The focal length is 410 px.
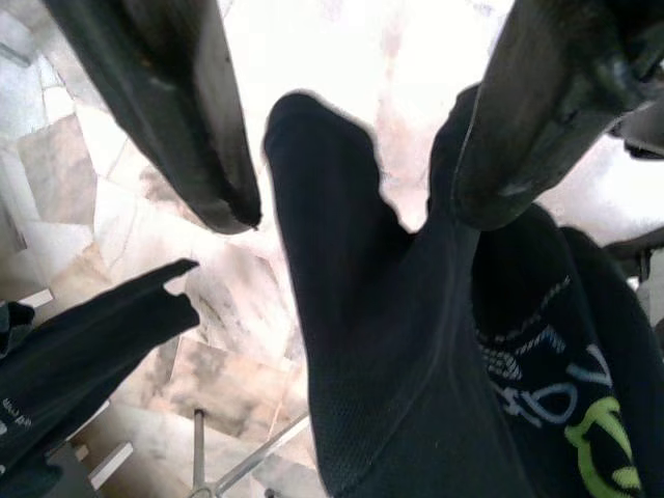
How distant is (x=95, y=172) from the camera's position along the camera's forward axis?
40.33 inches

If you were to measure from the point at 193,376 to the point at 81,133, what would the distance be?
27.47 inches

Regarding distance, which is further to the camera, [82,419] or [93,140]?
[93,140]

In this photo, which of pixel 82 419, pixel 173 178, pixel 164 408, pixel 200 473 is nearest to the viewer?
pixel 173 178

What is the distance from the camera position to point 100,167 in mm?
1016

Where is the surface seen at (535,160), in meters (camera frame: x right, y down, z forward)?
(0.034, -0.016, 0.069)

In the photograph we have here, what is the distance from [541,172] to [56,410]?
29.41 inches

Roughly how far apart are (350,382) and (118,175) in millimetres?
1083

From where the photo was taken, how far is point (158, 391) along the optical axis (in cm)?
125.2

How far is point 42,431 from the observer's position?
0.610 m

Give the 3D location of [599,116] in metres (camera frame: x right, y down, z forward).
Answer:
(0.040, -0.021, 0.061)

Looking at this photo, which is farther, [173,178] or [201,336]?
[201,336]

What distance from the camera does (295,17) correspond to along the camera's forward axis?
756mm

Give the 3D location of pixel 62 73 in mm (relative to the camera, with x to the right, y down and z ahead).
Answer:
(-627, -430, 951)

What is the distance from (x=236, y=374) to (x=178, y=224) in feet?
1.399

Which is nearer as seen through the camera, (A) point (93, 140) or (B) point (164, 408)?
(A) point (93, 140)

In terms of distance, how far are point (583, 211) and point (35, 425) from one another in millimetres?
920

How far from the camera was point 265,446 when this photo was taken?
959mm

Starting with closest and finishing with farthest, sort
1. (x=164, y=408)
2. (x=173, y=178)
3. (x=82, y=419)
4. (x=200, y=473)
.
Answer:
(x=173, y=178) < (x=82, y=419) < (x=200, y=473) < (x=164, y=408)

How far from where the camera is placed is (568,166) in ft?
0.231

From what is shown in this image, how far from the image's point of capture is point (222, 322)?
41.95 inches

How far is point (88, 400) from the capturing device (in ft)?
2.240
